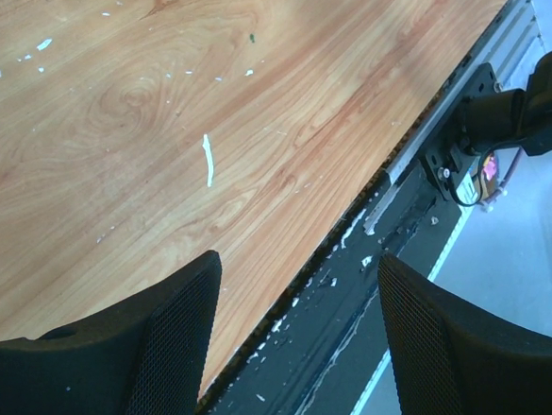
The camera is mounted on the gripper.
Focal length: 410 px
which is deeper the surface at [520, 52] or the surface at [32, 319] surface at [520, 52]
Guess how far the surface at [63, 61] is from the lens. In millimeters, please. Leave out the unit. 219
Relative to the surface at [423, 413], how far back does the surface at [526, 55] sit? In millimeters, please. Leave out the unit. 498
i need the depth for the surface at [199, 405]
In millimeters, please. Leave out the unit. 263
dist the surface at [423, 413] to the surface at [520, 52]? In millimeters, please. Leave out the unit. 649
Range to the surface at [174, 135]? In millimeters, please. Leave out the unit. 255
